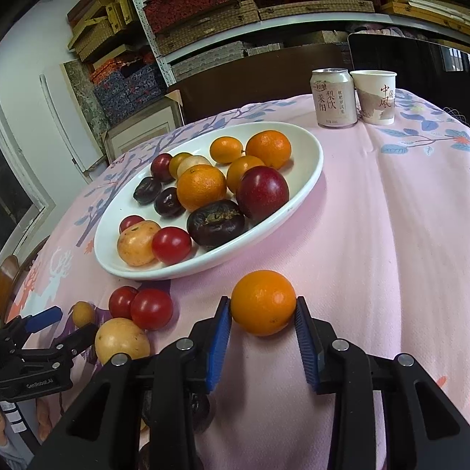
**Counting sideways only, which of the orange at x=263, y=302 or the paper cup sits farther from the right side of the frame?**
the orange

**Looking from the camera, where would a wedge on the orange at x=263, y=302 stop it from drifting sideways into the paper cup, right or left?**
right

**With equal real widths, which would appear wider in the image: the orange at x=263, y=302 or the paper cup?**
the orange

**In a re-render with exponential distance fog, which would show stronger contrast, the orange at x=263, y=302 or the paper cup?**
the orange

